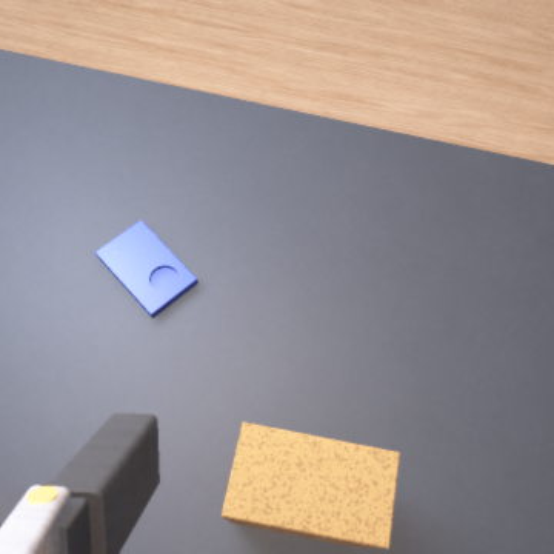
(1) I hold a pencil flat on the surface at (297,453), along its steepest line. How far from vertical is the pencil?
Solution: About 90 degrees.
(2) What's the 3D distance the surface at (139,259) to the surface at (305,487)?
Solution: About 24 centimetres.
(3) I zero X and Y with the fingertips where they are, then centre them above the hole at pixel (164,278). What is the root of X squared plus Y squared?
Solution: About 20 centimetres.
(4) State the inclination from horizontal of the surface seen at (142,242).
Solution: About 0 degrees.
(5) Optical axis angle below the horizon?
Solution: About 66 degrees.
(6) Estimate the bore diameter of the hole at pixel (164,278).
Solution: About 2 centimetres.
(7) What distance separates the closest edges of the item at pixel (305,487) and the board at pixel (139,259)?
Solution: About 13 centimetres.
